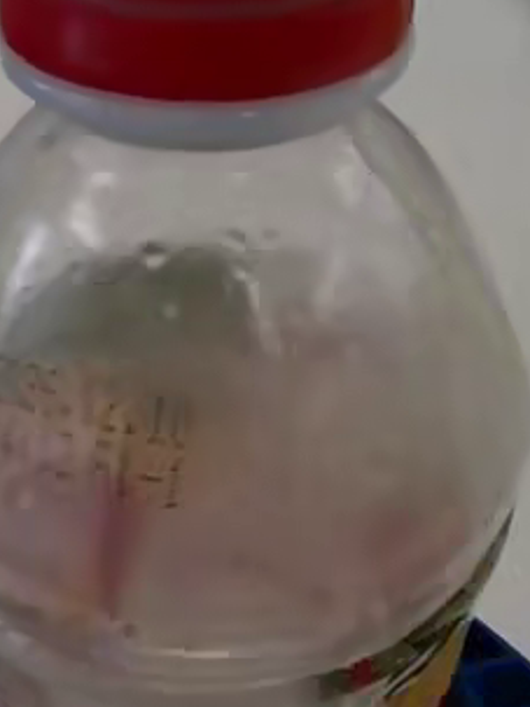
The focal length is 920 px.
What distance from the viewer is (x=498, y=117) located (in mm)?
448

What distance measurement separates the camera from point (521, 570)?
0.822 feet

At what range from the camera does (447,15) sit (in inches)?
21.26

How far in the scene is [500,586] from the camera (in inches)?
9.69

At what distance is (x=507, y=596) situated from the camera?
0.801 feet

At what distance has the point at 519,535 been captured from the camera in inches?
10.22
